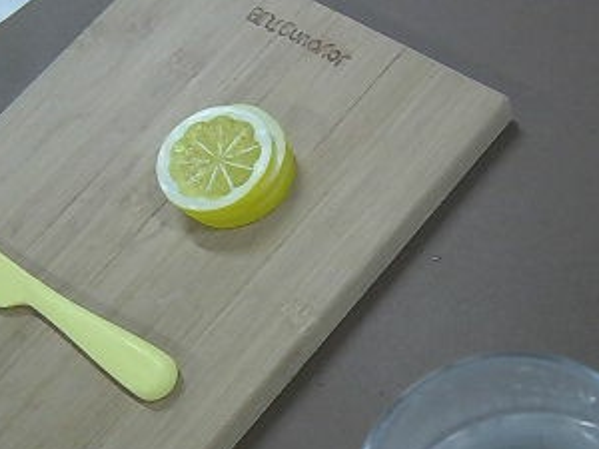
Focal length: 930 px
In the real scene, point <62, 326> and point <190, 270> are separated by 6.5 cm, point to point.
Between point <160, 424> and point <534, 278>, the distance is 17.6 cm.
The z-distance from the camera to point <62, 326> is 43.9 cm.
From where the picture was taken, point <336, 366> is about 41.0 cm away.
Point <434, 24> is at a depth of 49.4 cm.
The nearer to the camera, of point <160, 424> and point <588, 412>, is point <588, 412>.
